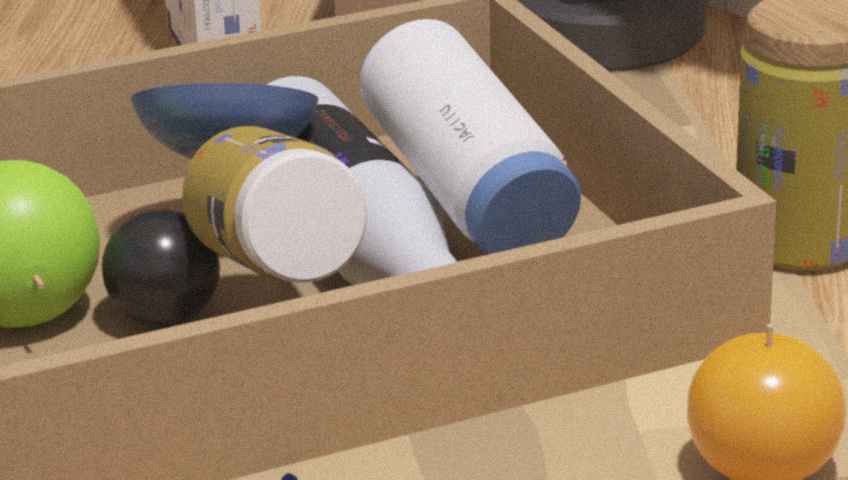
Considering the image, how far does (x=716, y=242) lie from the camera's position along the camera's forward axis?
1.074 m

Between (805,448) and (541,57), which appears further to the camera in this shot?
(541,57)

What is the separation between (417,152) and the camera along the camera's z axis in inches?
44.87

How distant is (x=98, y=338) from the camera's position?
1.127 meters

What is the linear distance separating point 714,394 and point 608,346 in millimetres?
102

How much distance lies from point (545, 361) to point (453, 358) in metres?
0.047

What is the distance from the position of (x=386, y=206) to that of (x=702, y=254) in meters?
0.155

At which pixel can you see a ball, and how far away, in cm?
[159,268], 110.1 cm

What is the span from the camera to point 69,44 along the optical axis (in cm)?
146.1

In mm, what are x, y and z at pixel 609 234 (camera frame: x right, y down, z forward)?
(83, -2, 1053)

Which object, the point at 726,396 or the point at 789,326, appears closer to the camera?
the point at 726,396

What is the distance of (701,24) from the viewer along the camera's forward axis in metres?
1.425

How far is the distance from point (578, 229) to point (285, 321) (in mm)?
260

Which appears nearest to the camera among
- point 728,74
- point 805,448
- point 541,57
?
point 805,448

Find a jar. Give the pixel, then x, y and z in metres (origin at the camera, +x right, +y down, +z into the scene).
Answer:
[274, 204], at (-0.065, -0.016, 1.031)

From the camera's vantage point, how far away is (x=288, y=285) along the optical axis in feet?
3.836

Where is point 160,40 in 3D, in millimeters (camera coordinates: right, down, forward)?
(-164, -124, 1463)

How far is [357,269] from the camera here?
3.706ft

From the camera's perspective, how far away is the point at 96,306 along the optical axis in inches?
45.48
